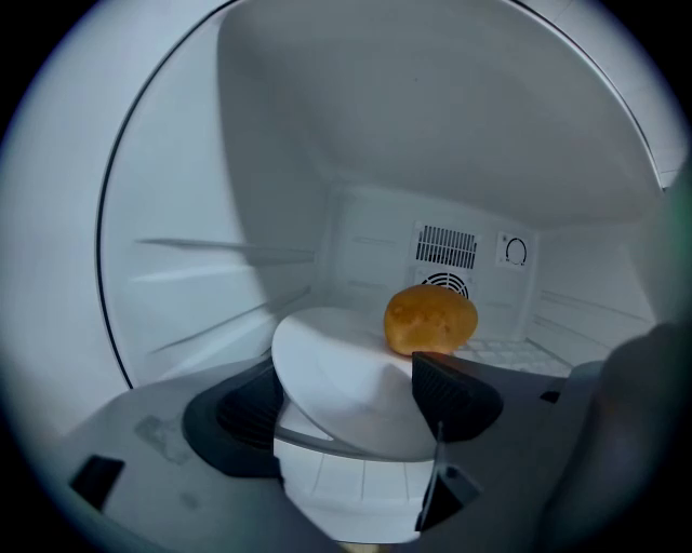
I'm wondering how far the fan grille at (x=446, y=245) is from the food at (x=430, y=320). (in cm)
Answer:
~12.8 cm
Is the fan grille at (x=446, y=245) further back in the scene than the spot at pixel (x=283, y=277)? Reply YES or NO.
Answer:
YES
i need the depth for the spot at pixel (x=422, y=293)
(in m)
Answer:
~0.122 m
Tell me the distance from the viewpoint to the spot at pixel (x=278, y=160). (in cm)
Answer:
~8.3 cm
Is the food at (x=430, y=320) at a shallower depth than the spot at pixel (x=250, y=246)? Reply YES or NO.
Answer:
NO
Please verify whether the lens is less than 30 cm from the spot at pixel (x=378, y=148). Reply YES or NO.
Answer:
YES
